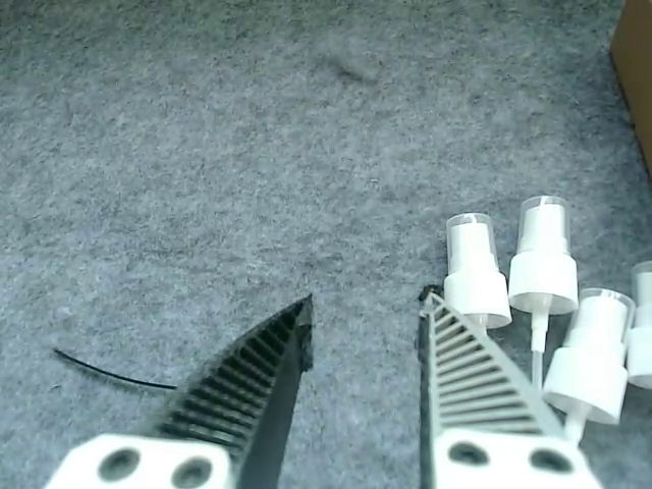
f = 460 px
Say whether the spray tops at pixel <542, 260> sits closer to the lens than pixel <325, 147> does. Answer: yep
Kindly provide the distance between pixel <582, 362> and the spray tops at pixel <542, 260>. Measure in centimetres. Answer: 3.6 cm
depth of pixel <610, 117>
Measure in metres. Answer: 0.202 m
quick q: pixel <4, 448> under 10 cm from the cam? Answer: nope
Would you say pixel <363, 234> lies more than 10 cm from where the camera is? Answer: yep
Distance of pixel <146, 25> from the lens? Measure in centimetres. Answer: 28.4 cm
